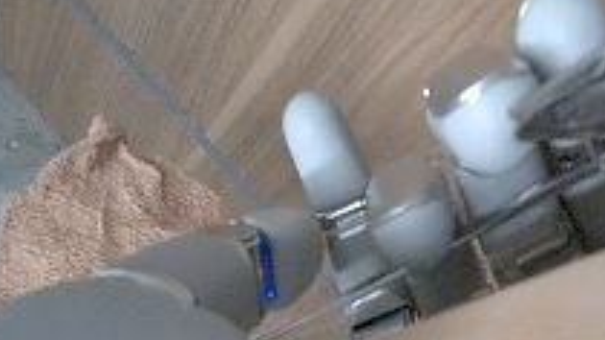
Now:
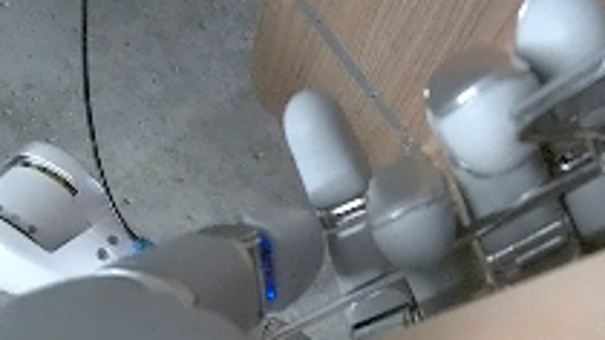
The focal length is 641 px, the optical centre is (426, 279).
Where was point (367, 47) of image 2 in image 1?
[130, 20]
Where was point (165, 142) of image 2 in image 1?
out of view
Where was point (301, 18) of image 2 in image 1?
out of view
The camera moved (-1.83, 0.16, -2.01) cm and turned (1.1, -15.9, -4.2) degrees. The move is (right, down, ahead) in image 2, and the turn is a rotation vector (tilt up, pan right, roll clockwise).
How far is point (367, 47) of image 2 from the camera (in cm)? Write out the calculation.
Same point in image 1: (130, 20)
Lens distortion: small, but non-square pixels can throw off triangulation
Depth by eye ≈ 55.5 cm
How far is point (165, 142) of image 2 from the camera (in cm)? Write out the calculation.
Same point in image 1: out of view, so can't triangulate
Depth by eye ≈ 75.5 cm
